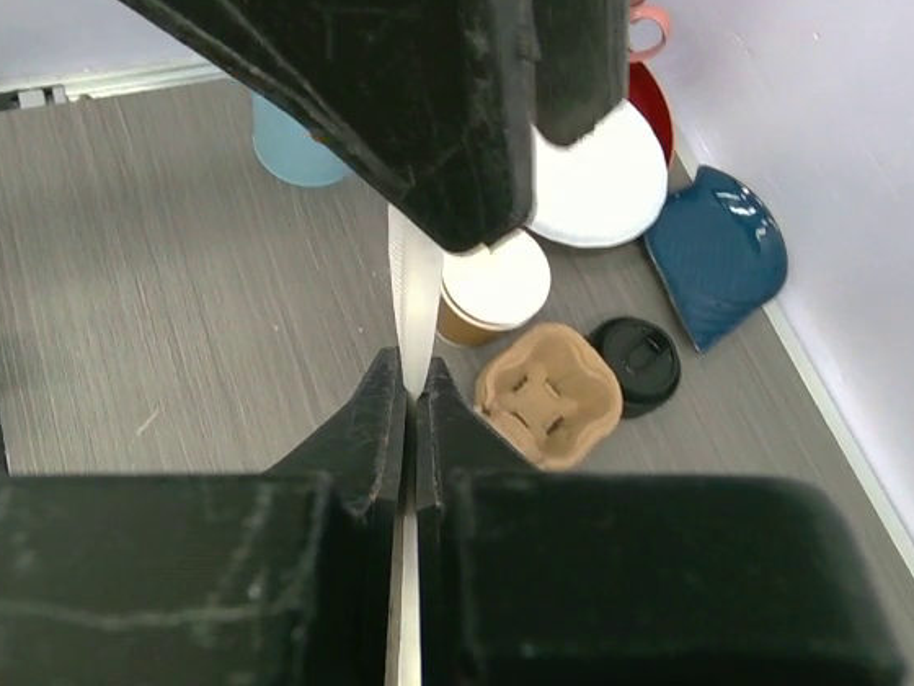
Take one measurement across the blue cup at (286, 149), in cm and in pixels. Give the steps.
Physical span ≈ 8.9 cm
Edge pixels: (253, 119), (327, 186)
Span in pixels = sqrt((327 - 253)^2 + (186 - 119)^2) = 100 px
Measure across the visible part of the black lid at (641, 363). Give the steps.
Physical span ≈ 8.2 cm
Edge pixels: (620, 317), (659, 403)
Span in pixels = sqrt((659 - 620)^2 + (403 - 317)^2) = 94 px
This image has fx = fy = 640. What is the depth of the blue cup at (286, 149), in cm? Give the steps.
Depth = focal length * physical span / span in pixels = 640 * 8.9 / 100 = 57.0 cm
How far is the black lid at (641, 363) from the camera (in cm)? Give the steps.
Depth = focal length * physical span / span in pixels = 640 * 8.2 / 94 = 55.8 cm
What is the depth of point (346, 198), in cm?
61.5
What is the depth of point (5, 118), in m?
0.573
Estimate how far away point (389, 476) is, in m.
0.079
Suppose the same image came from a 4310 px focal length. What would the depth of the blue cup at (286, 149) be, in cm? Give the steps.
Depth = focal length * physical span / span in pixels = 4310 * 8.9 / 100 = 383.6 cm
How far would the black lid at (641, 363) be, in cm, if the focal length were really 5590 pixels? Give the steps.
Depth = focal length * physical span / span in pixels = 5590 * 8.2 / 94 = 487.6 cm
